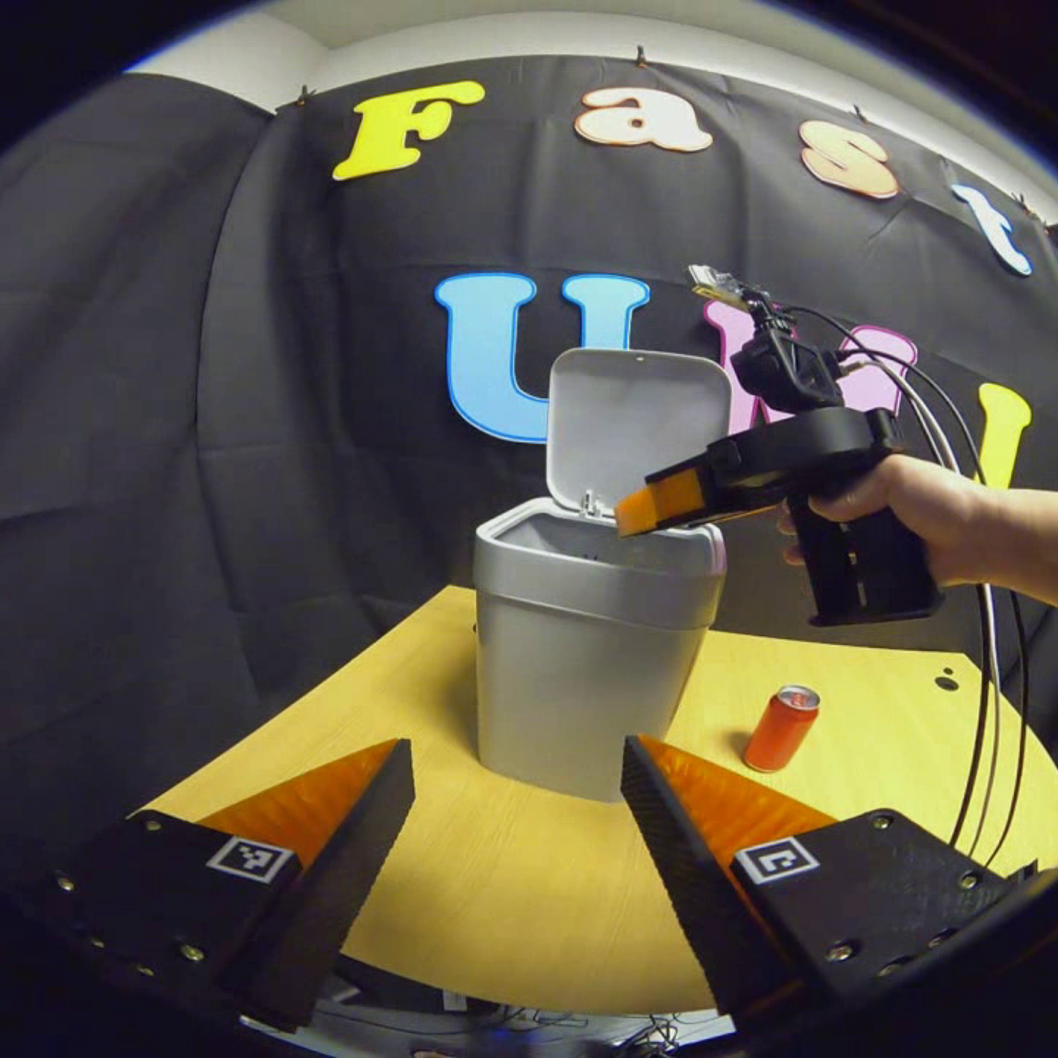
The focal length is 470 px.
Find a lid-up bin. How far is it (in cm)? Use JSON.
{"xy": [597, 604], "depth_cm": 34.3}
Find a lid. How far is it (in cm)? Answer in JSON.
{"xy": [637, 401], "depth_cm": 46.4}
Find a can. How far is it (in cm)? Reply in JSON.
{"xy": [786, 722], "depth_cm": 43.2}
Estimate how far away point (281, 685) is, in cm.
94.8
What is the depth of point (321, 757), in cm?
44.5
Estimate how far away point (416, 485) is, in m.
0.814
